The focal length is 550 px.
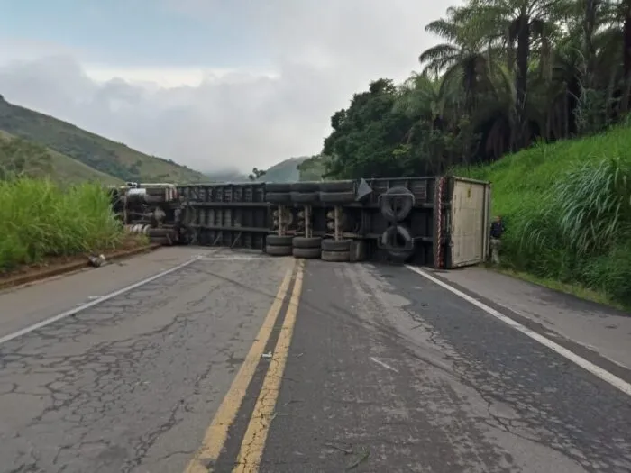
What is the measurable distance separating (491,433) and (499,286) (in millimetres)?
7472

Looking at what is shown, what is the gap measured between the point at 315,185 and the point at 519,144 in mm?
18020

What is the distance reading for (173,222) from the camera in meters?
22.1

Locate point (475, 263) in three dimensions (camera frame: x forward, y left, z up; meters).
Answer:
(14.44, -4.18, -0.71)

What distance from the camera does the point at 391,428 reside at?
3996 mm

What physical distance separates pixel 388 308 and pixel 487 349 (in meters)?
2.49

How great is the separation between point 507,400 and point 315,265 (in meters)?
10.2

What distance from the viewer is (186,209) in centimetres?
2230

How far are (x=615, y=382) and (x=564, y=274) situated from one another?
6.69 m

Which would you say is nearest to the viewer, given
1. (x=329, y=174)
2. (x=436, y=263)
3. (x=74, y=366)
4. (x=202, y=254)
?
(x=74, y=366)

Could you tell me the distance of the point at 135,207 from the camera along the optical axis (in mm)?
23078

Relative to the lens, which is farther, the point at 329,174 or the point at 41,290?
the point at 329,174

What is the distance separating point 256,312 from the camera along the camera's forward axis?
27.0 ft

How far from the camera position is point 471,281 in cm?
1156

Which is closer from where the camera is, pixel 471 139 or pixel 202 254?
pixel 202 254

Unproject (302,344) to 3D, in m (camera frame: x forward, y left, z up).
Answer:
(6.26, 0.15, -1.22)

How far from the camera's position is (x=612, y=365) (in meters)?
5.57

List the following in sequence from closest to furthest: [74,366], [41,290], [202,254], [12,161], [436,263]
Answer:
1. [74,366]
2. [41,290]
3. [436,263]
4. [202,254]
5. [12,161]

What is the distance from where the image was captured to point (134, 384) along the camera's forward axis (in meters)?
4.98

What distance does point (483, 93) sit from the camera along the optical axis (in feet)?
109

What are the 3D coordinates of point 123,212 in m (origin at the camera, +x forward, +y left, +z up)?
(23.36, 8.13, 1.03)

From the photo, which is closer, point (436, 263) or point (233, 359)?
point (233, 359)

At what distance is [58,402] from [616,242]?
978 centimetres
